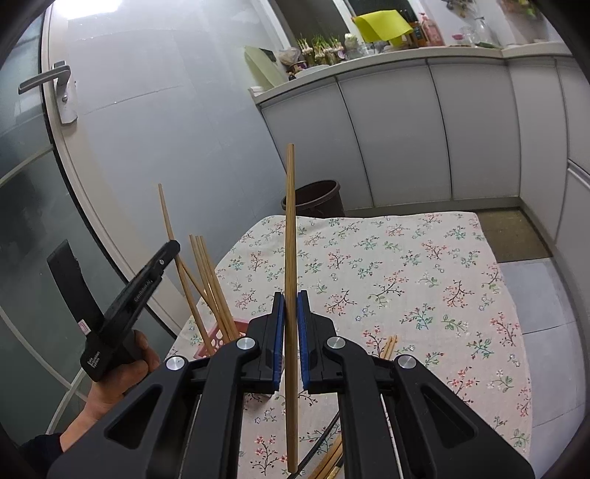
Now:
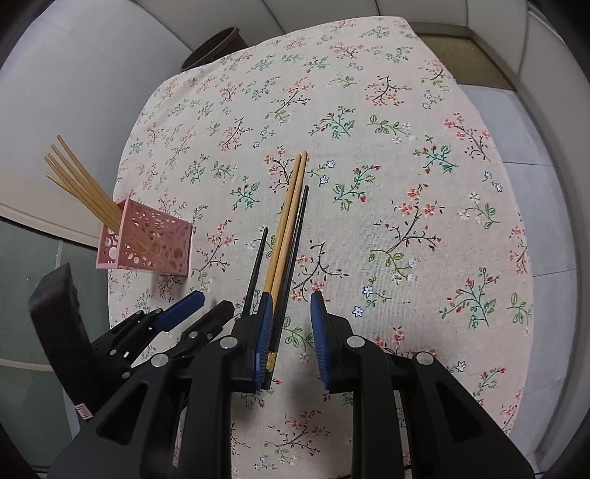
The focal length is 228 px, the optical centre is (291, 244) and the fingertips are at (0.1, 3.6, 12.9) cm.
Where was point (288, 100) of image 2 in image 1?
[387, 288]
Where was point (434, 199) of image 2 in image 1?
[474, 376]
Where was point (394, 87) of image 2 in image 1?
[463, 291]
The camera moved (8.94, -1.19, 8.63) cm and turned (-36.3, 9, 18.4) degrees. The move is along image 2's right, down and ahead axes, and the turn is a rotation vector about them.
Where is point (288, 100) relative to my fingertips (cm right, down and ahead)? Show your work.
Same point in image 1: (387, 288)
Lens distortion: too large to triangulate
Depth by eye: about 25.0 cm
Right of the camera: about -0.3 cm
Down from the camera: about -18.4 cm
Offset = (right, down, depth) - fingertips = (-0.3, -18.4, 25.0) - (0.1, 3.6, 12.9) = (-0.4, -22.0, 12.1) cm
Between the fingers? no
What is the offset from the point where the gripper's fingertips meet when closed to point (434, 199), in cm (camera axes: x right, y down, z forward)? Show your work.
Same point in image 1: (474, 376)
Lens distortion: too large to triangulate
Depth by eye: about 16.0 cm
Right of the camera: about 12.0 cm
Down from the camera: about -3.7 cm
Offset = (right, down, depth) - fingertips = (12.0, -3.7, 16.0) - (0.1, 3.6, 12.9) = (11.9, -7.3, 3.1) cm
Between the fingers? no
